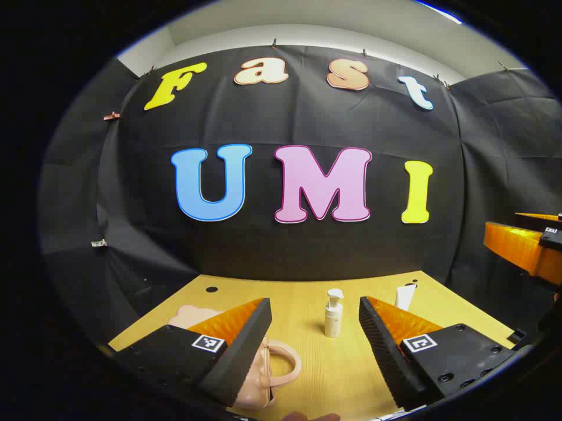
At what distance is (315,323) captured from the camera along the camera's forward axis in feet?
1.620

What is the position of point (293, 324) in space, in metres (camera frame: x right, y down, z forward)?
(0.018, 0.404, 0.493)

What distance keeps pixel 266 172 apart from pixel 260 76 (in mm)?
528

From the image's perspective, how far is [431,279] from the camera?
0.614 m

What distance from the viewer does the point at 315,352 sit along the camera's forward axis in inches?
13.82

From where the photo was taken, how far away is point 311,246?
72.2cm

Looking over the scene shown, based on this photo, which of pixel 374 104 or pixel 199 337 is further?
pixel 374 104

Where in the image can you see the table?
[345,374]

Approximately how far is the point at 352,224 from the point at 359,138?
0.389 metres

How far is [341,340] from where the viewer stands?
0.387 metres

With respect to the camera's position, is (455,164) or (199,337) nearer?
(199,337)

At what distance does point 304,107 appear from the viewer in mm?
648

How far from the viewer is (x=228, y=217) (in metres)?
0.704

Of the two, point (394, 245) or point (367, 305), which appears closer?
point (367, 305)

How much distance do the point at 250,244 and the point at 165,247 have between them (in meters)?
0.449

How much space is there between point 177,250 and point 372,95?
119.2cm

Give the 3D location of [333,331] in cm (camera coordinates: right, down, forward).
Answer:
(12.0, 37.1, 39.6)

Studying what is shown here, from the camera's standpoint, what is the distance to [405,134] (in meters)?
0.626
